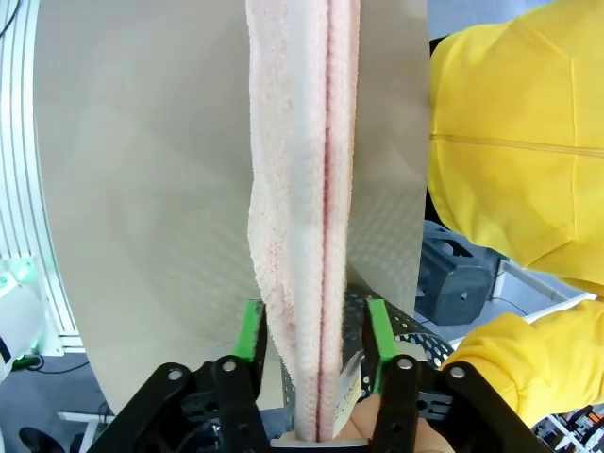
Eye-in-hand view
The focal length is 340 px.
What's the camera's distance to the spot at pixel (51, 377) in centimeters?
146.9 centimetres.

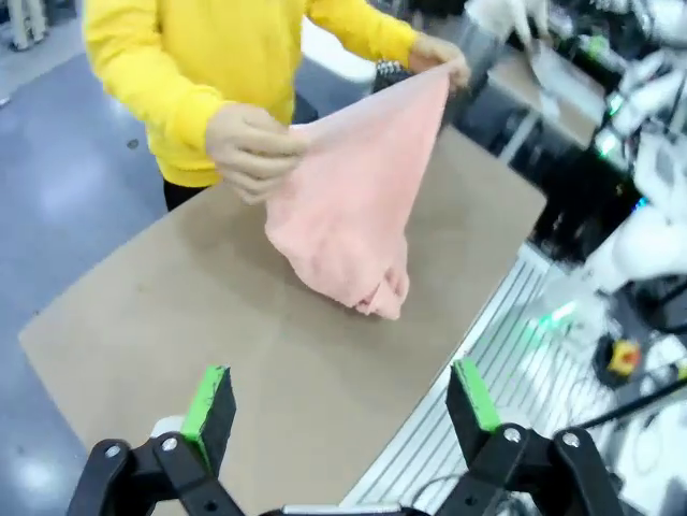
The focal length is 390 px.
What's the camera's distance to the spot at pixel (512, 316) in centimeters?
94.5 centimetres.

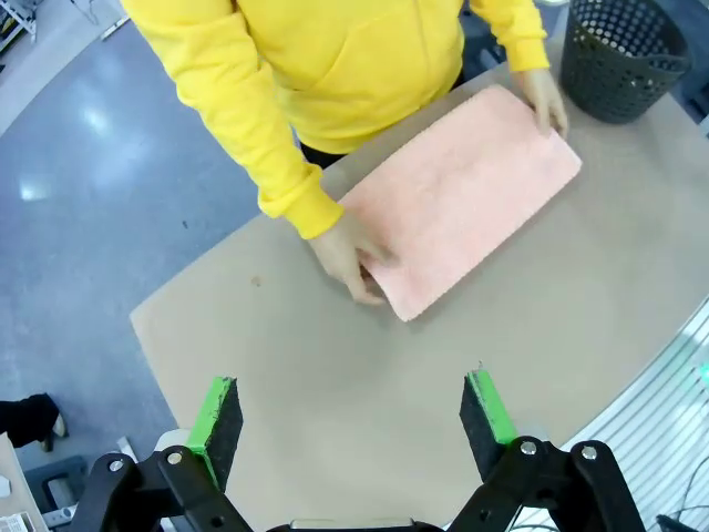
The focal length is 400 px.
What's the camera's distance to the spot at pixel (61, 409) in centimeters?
162.4 centimetres.

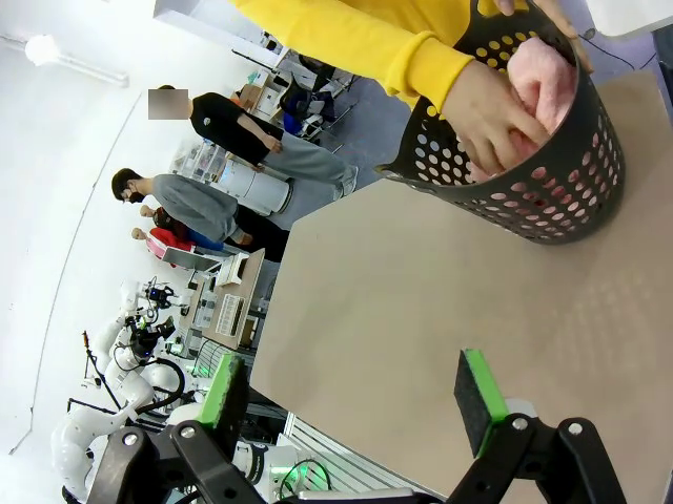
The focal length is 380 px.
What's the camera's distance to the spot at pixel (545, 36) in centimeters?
32.7 centimetres.

